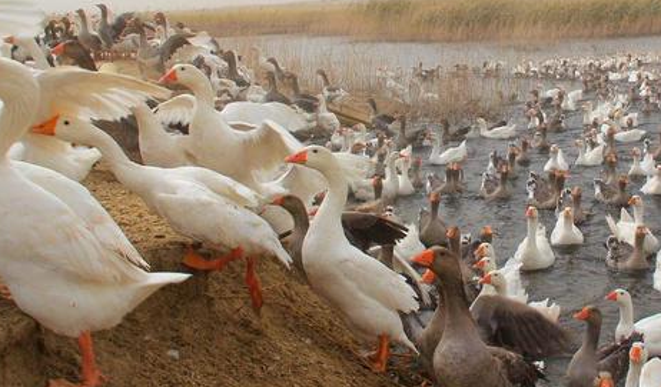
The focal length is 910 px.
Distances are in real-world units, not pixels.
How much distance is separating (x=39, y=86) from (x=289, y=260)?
1.95 metres

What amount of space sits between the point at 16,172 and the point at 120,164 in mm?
1395

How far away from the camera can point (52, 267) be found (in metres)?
3.94

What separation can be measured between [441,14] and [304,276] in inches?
1051

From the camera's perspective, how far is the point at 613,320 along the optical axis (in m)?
8.94

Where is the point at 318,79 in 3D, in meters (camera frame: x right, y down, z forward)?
(-0.28, -2.61, 20.77)

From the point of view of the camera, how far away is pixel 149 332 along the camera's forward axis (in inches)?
199

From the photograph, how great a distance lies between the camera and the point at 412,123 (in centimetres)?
1932

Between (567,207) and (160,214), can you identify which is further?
(567,207)

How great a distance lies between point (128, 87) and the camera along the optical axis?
5.05 m

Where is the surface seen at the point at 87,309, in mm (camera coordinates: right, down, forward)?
(-1054, 503, 3983)

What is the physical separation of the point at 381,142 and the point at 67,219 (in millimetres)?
11770

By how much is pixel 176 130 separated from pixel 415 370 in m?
3.69

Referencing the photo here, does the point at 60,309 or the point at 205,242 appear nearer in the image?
the point at 60,309

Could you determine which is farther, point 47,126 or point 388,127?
point 388,127

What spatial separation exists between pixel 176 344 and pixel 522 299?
424cm

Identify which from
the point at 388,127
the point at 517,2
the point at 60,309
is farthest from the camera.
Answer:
the point at 517,2

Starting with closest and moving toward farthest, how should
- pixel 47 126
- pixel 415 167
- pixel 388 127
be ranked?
1. pixel 47 126
2. pixel 415 167
3. pixel 388 127

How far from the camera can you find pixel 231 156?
7088 mm

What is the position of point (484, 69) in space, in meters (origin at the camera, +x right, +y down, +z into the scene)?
(4.00, -3.23, 23.61)

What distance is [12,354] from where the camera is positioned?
415 cm

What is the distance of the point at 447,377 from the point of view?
18.5 ft

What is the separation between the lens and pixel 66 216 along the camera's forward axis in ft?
13.0
